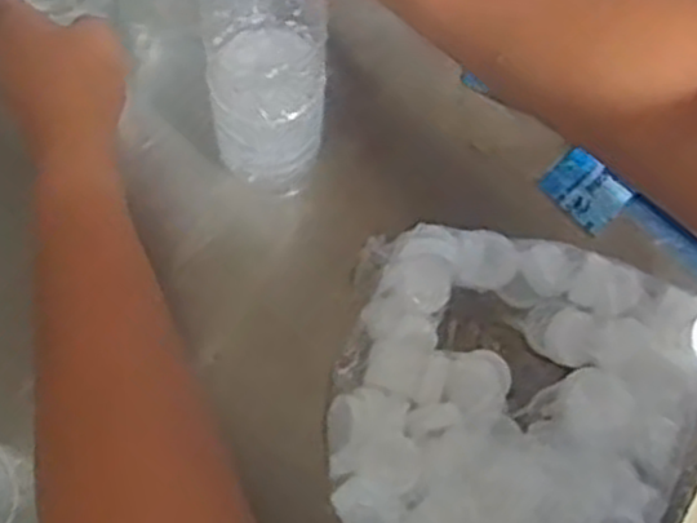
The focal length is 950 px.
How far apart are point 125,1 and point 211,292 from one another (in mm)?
199

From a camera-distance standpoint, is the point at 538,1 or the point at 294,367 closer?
the point at 538,1

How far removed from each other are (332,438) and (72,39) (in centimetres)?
24.7

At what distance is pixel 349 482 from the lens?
500 millimetres

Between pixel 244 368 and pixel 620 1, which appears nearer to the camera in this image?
pixel 620 1

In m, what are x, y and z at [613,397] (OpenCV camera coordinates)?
(0.135, 0.069, 0.501)

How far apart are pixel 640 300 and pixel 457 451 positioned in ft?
0.433

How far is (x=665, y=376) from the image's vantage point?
512mm

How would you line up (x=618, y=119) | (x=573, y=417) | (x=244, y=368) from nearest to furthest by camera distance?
1. (x=618, y=119)
2. (x=573, y=417)
3. (x=244, y=368)

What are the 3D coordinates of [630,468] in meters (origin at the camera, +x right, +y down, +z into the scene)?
(0.144, 0.106, 0.504)

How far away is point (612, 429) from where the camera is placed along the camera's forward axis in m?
0.497

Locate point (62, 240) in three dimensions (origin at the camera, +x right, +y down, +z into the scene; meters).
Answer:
(-0.125, -0.009, 0.406)

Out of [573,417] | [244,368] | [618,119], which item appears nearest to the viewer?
[618,119]

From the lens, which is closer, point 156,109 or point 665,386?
point 665,386

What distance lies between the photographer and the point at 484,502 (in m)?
0.486

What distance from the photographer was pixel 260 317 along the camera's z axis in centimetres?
55.7

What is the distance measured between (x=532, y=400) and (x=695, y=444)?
0.087m

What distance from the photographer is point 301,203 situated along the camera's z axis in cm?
58.9

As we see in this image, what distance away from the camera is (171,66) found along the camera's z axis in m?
0.589

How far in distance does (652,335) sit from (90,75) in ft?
1.047

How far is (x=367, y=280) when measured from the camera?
1.832 feet

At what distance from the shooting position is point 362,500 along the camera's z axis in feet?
1.634

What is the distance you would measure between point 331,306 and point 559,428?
0.146m
